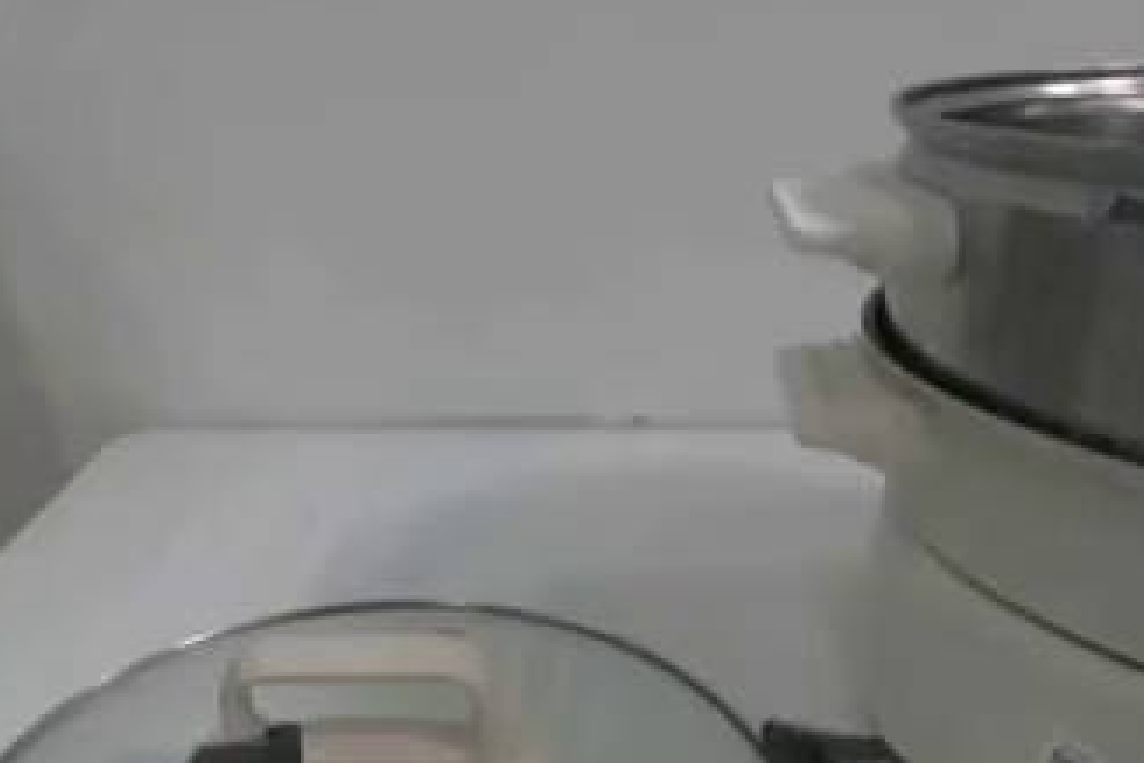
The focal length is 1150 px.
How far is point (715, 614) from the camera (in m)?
0.51
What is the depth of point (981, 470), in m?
0.32
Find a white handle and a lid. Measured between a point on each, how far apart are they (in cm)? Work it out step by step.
White handle: pixel (865, 218), depth ≈ 33.2 cm
Lid: pixel (509, 733), depth ≈ 37.0 cm
Offset across the image ≈ 18.7 cm
Depth offset = 37.0 - 33.2 = 3.8 cm
Total distance = sqrt(offset across the image^2 + depth offset^2) = sqrt(18.7^2 + 3.8^2) = 19.1 cm
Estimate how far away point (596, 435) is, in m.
0.71
